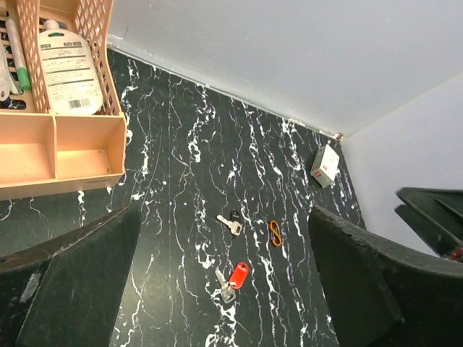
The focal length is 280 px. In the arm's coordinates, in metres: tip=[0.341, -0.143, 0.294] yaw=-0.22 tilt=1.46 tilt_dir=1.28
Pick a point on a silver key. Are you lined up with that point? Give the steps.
Silver key: at (228, 296)
Going straight down, the gripper lands at: (90, 290)
Error right in the picture: about 0.206 m
Error up in the picture: about 0.015 m, after correcting for the viewing angle (in raw pixels, the point is below the landing spot)
Picture right, in the arm's axes = (cos(yaw), sin(yaw)) = (cos(-0.22), sin(-0.22)) = (0.976, -0.218)
Picture up, in the arm's axes = (-sin(yaw), cos(yaw)) = (0.218, 0.976)
Move = error right * picture right + error up * picture up = 0.206 * (0.976, -0.218) + 0.015 * (0.218, 0.976) = (0.204, -0.030) m
New position = tip + move = (0.341, -0.143) + (0.204, -0.030) = (0.545, -0.173) m
Distance to move = sqrt(0.204^2 + (-0.030)^2) = 0.206 m
Lined up (within 0.02 m)? 0.206 >= 0.02, so no
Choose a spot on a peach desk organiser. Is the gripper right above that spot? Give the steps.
Peach desk organiser: at (53, 153)
Going straight down, the gripper lands at: (90, 290)
Error right in the picture: about -0.089 m
Error up in the picture: about 0.133 m
Picture right, in the arm's axes = (cos(yaw), sin(yaw)) = (cos(-0.22), sin(-0.22)) = (0.976, -0.218)
Picture up, in the arm's axes = (-sin(yaw), cos(yaw)) = (0.218, 0.976)
Move = error right * picture right + error up * picture up = -0.089 * (0.976, -0.218) + 0.133 * (0.218, 0.976) = (-0.058, 0.149) m
New position = tip + move = (0.341, -0.143) + (-0.058, 0.149) = (0.283, 0.006) m
Distance to move = sqrt((-0.058)^2 + 0.149^2) = 0.160 m
Lined up (within 0.02 m)? 0.160 >= 0.02, so no
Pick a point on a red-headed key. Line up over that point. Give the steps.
Red-headed key: at (240, 272)
Going straight down, the gripper lands at: (90, 290)
Error right in the picture: about 0.225 m
Error up in the picture: about 0.053 m
Picture right, in the arm's axes = (cos(yaw), sin(yaw)) = (cos(-0.22), sin(-0.22)) = (0.976, -0.218)
Picture up, in the arm's axes = (-sin(yaw), cos(yaw)) = (0.218, 0.976)
Move = error right * picture right + error up * picture up = 0.225 * (0.976, -0.218) + 0.053 * (0.218, 0.976) = (0.231, 0.003) m
New position = tip + move = (0.341, -0.143) + (0.231, 0.003) = (0.572, -0.140) m
Distance to move = sqrt(0.231^2 + 0.003^2) = 0.231 m
Lined up before the move (within 0.02 m)? 0.231 >= 0.02, so no
